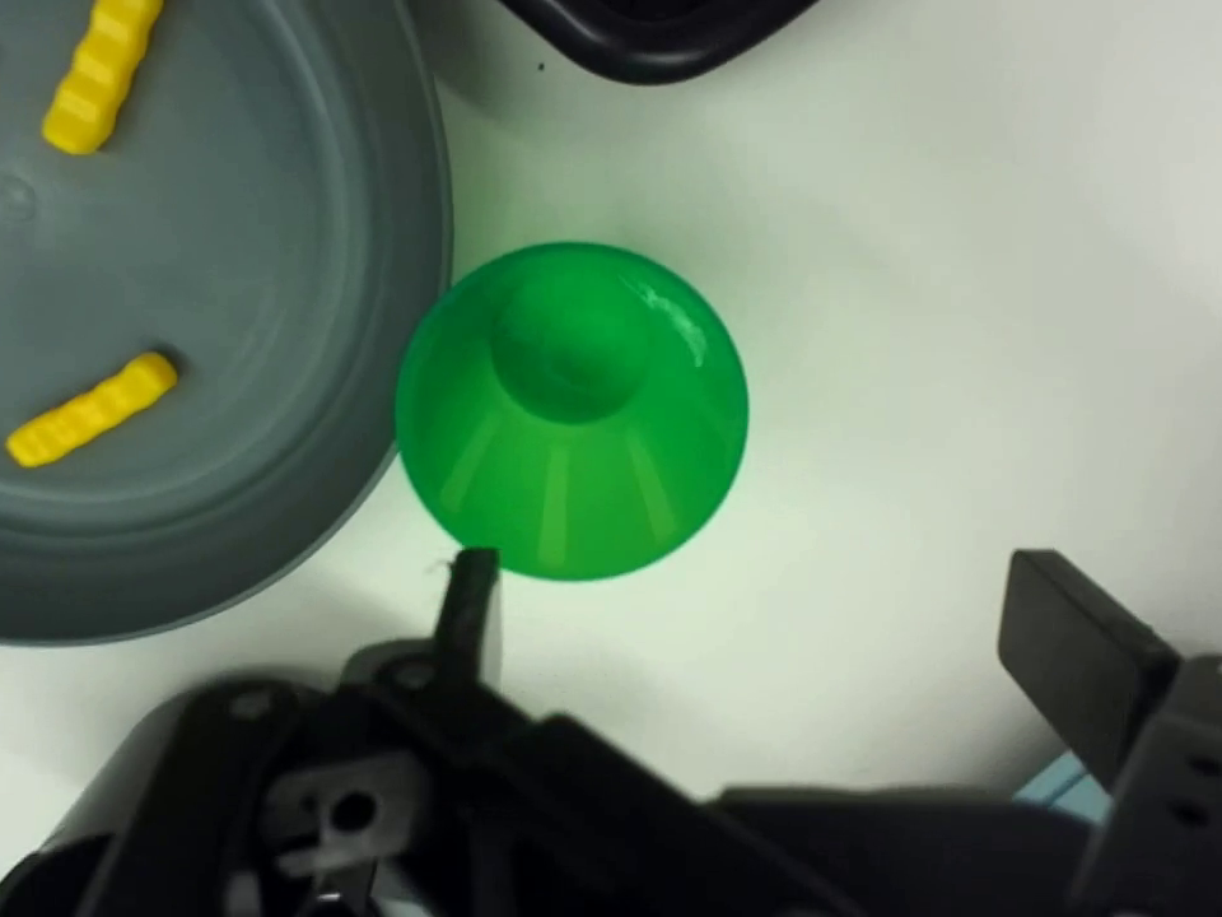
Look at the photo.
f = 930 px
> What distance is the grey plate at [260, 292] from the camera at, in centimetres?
27.0
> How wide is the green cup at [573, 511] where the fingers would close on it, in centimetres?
8.2
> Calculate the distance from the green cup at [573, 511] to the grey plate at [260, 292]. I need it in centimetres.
11.6
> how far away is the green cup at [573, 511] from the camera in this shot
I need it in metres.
0.231
